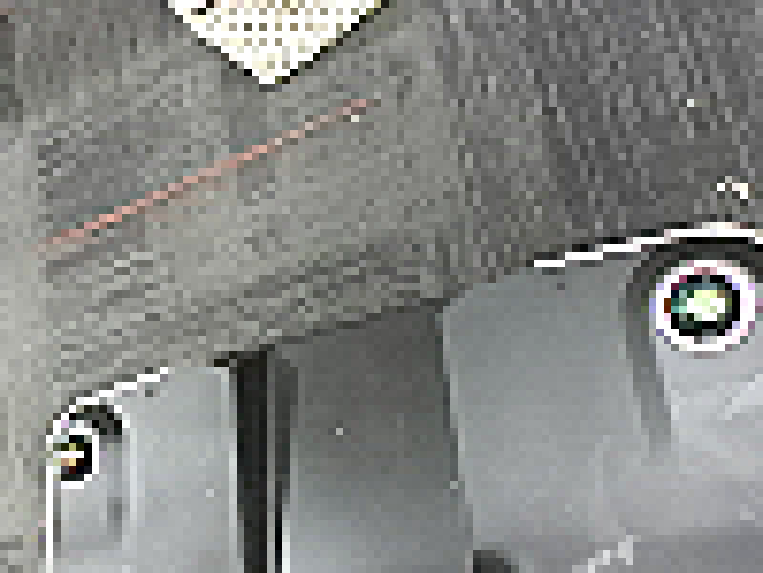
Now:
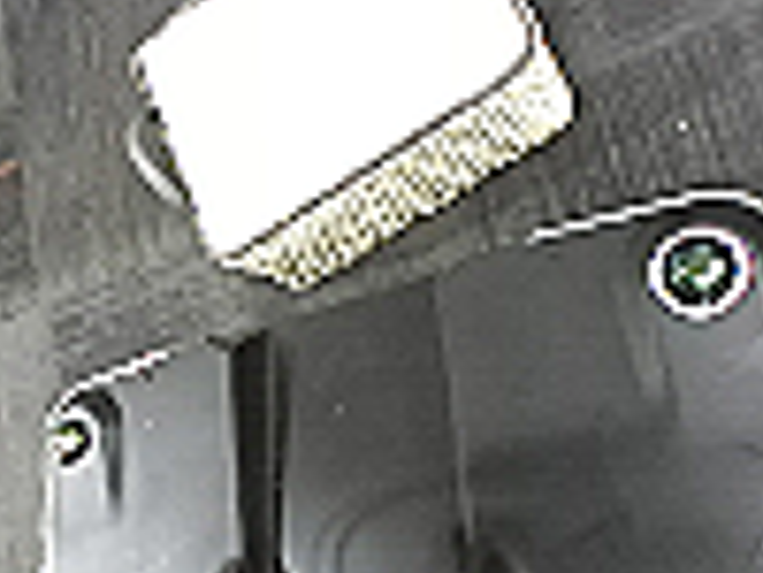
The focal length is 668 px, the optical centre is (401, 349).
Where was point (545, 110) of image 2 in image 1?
out of view
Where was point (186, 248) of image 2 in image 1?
[162, 64]
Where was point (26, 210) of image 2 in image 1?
[13, 49]
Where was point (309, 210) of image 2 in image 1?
out of view
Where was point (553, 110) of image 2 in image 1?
out of view
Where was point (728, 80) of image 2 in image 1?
out of view
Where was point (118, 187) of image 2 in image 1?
[99, 16]
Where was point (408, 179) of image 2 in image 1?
out of view
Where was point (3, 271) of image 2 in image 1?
out of view
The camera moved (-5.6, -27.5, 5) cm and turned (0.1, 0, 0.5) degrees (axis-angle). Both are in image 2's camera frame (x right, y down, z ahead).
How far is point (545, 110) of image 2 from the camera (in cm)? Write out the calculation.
Same point in image 1: out of view, so can't triangulate
Depth ≈ 66.6 cm
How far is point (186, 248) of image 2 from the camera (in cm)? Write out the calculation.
Same point in image 1: (162, 64)
Lens distortion: small
Without the rotation = (162, 64) rotated by (-0.1, 0, -0.5) degrees = (160, 67)
Shift in y = 67 − 248 = -181 px
Pixels from centre = 67 − 349 = -282 px
Depth = (focal length × move down − pixels from centre × move ahead) / shift = (668 × (-27.5) − (-282) × 5) / (-181) = (-18370 − (-1410)) / (-181) = -16960 / (-181) = 93.7 cm
